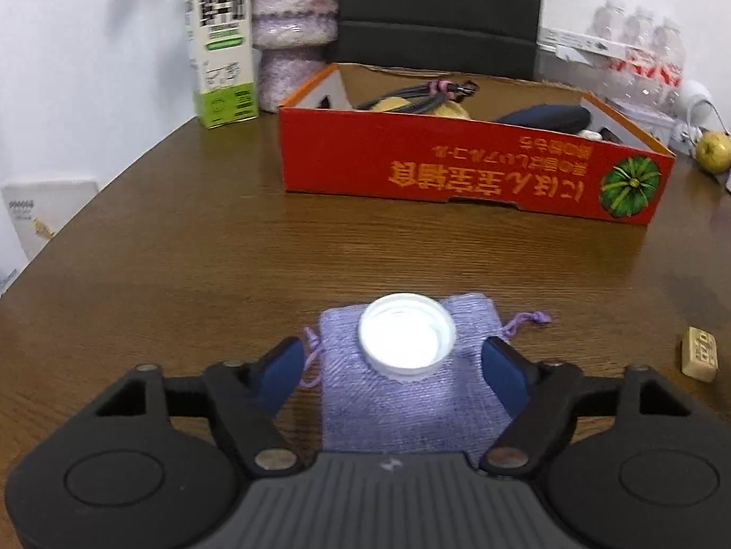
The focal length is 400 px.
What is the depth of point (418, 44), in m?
0.448
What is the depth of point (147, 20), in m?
0.504
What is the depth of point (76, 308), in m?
0.187
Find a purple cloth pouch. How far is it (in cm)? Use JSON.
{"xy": [449, 411], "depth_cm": 15.5}
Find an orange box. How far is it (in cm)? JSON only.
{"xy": [337, 149], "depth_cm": 28.6}
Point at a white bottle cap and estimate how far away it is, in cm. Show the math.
Location: (408, 334)
Edges: (365, 353), (451, 317)
Span in pixels = √((451 − 365)² + (353 − 317)²) = 93 px
True span ≈ 4.1 cm
Depth = focal length × true span ÷ span in pixels = 400 × 4.1 ÷ 93 = 17.6 cm
